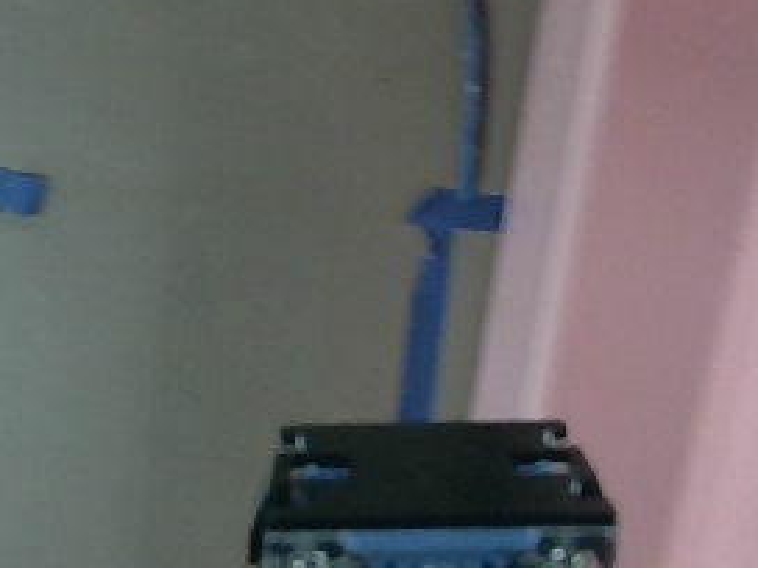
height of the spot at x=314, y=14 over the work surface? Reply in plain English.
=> It's 0.0 cm up.
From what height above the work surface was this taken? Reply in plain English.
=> The camera is at 33.1 cm.
